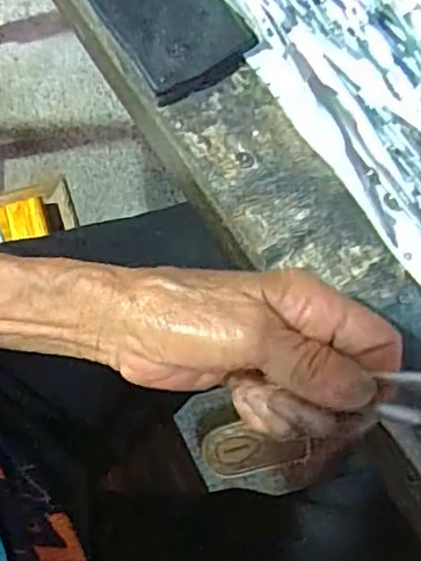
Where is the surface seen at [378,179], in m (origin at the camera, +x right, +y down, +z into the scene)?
(0.078, -0.047, 0.316)

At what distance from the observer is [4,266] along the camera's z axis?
259 mm

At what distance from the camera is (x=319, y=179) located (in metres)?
0.321

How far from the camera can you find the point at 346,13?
327 millimetres

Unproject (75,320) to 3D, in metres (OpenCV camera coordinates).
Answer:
(-0.054, 0.016, 0.255)

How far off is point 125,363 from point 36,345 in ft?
0.147

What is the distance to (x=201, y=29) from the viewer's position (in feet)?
1.051

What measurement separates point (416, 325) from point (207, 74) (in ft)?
0.504

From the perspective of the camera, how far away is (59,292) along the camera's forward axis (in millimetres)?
253

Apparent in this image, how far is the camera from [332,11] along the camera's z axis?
1.076ft

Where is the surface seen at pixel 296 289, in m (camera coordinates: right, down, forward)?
(0.031, 0.004, 0.246)

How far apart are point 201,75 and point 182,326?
0.141 meters

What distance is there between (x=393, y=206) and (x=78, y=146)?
0.802 metres

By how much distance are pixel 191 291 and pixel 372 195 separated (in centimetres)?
11.9

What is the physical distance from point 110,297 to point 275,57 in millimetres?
159

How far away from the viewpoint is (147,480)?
44.6cm

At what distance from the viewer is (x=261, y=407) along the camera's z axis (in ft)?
0.876

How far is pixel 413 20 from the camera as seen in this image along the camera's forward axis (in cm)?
32.1
